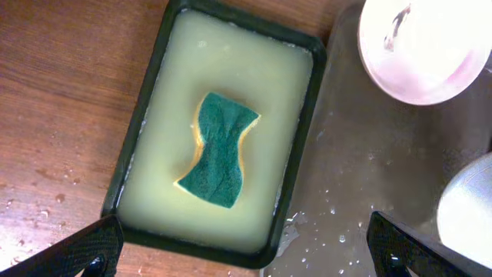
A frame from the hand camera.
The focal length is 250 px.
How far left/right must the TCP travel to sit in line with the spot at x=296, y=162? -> 6.4cm right
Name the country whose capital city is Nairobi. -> Kenya
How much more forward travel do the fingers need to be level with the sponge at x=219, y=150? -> 18.9cm
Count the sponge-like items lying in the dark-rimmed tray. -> There is one sponge-like item in the tray.
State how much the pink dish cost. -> Can't tell from the photo
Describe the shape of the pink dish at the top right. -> Round
